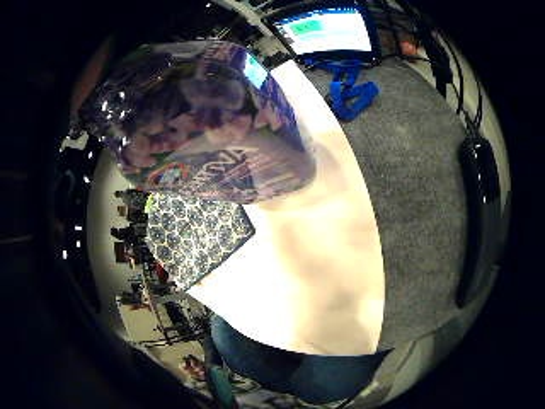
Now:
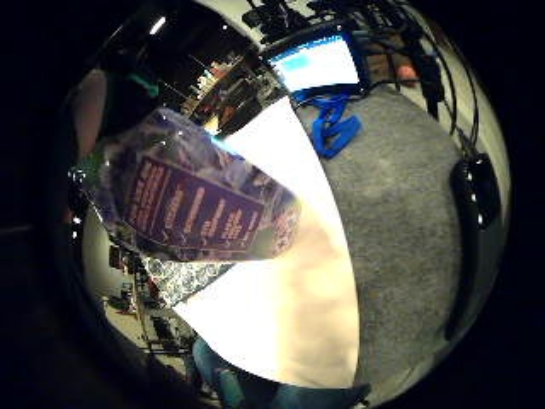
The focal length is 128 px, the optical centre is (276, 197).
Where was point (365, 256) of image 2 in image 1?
[388, 217]
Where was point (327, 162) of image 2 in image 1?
[348, 123]
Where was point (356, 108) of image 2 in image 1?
[370, 75]
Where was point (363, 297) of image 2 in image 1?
[387, 256]
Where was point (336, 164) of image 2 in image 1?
[356, 125]
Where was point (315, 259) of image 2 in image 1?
[341, 221]
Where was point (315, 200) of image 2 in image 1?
[337, 161]
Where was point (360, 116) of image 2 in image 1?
[376, 83]
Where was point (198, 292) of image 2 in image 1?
[213, 270]
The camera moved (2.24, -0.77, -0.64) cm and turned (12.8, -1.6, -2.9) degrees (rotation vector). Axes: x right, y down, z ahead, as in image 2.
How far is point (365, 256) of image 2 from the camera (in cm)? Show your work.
In image 1: (388, 217)
Lens distortion: too large to triangulate
Estimated depth ≈ 7.8 cm
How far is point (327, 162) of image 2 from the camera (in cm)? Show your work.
In image 1: (348, 123)
Lens distortion: too large to triangulate
Estimated depth ≈ 12.2 cm
